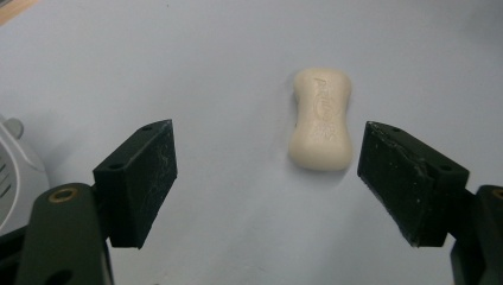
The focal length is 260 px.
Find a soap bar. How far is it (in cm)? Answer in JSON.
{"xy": [320, 149], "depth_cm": 19.8}
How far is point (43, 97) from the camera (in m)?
0.256
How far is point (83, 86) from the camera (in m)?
0.260
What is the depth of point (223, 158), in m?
0.228
